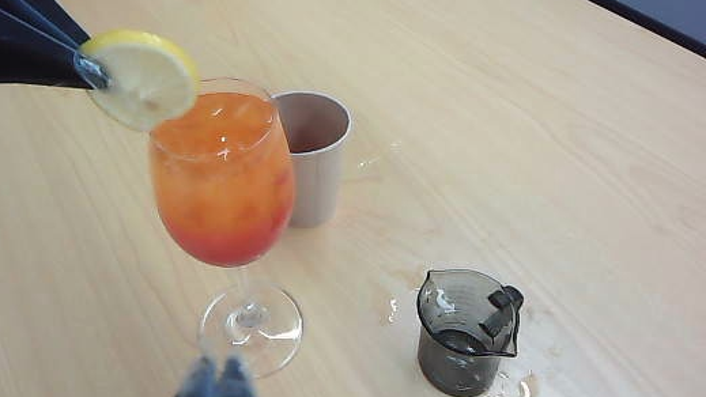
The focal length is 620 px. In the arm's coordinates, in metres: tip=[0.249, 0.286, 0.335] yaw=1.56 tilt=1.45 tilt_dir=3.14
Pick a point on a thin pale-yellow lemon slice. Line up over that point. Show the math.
Thin pale-yellow lemon slice: pixel (142, 76)
Going straight down, the gripper lands: below the picture
Error right in the picture ≈ -0.059 m
Error up in the picture ≈ 0.175 m
Picture right, in the arm's axes = (cos(yaw), sin(yaw)) = (cos(1.56), sin(1.56)) = (0.011, 1.000)
Picture up, in the arm's axes = (-sin(yaw), cos(yaw)) = (-1.000, 0.011)
Move = error right · picture right + error up · picture up = -0.059 · (0.011, 1.000) + 0.175 · (-1.000, 0.011) = (-0.176, -0.057) m
Goal = tip + move = (0.249, 0.286) + (-0.176, -0.057) = (0.073, 0.229) m
Length of the move = √((-0.176)² + (-0.057)²) = 0.185 m
Lined up before the move (within 0.02 m)? 0.185 ≥ 0.02, so no
